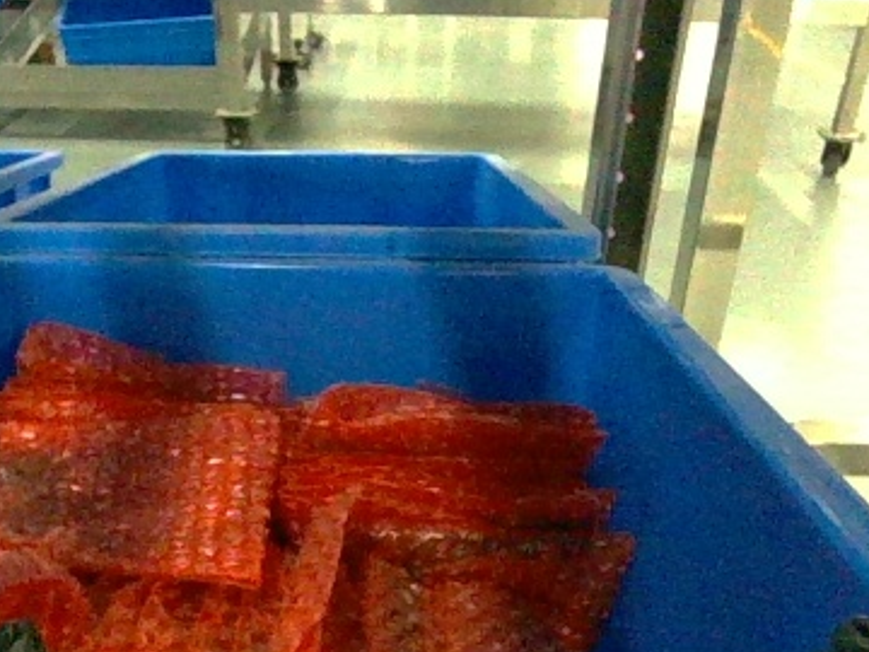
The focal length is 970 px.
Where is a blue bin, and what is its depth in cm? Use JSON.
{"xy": [440, 206], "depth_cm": 95.7}
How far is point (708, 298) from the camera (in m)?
0.792
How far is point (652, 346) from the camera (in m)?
0.409
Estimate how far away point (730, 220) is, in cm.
76.5
